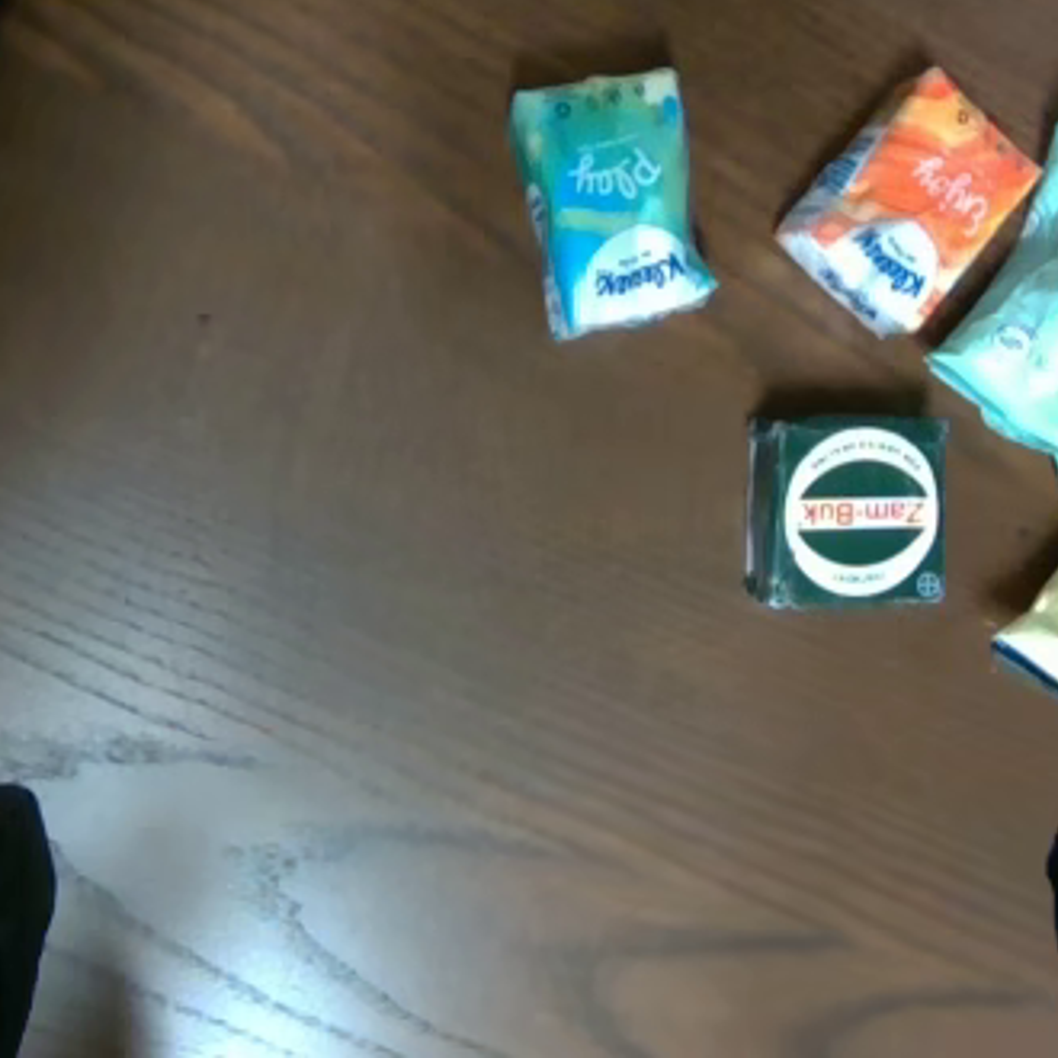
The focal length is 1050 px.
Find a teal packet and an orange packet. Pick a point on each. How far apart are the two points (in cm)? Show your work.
Teal packet: at (1053, 351), depth ≈ 34.0 cm
Orange packet: at (902, 209), depth ≈ 33.1 cm
Difference across the image ≈ 6.8 cm
Depth difference = 34.0 - 33.1 = 0.9 cm
Distance = sqrt(difference across the image^2 + depth difference^2) = sqrt(6.8^2 + 0.9^2) = 6.9 cm
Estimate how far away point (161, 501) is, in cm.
32.6
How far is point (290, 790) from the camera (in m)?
0.340
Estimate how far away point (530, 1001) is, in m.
0.359
